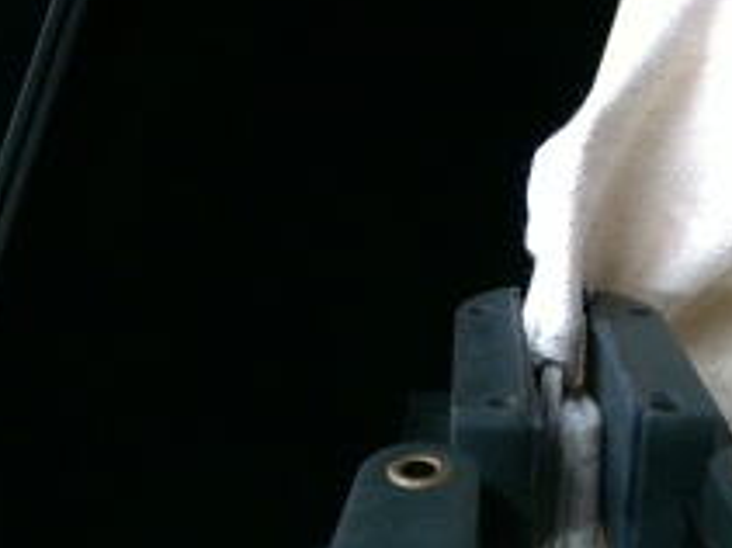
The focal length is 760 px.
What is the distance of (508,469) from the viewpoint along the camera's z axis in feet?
0.26

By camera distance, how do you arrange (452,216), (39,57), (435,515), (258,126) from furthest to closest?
1. (452,216)
2. (258,126)
3. (39,57)
4. (435,515)

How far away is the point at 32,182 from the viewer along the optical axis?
1043mm

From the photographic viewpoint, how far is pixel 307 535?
1.23m

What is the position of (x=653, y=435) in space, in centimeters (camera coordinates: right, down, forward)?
(3.0, 1.7, 7.3)

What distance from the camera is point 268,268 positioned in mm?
1164

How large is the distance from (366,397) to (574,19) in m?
0.77

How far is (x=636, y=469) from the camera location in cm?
7.5

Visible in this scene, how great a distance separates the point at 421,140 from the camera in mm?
1235

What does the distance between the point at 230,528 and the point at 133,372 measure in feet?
0.94

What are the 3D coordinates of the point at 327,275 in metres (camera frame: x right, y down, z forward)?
(-0.054, 0.004, 1.200)

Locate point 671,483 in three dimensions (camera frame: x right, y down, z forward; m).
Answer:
(0.032, 0.022, 0.074)

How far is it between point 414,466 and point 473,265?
48.54 inches

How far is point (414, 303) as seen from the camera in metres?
1.26

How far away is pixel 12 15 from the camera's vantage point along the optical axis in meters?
1.02

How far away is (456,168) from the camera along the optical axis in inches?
49.70

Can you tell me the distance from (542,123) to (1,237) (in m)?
0.85

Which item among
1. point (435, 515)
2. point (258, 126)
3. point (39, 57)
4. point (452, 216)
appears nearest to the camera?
point (435, 515)

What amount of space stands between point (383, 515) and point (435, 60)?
48.34 inches

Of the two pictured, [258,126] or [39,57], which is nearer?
[39,57]

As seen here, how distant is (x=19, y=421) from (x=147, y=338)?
0.19m

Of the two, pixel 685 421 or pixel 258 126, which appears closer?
pixel 685 421
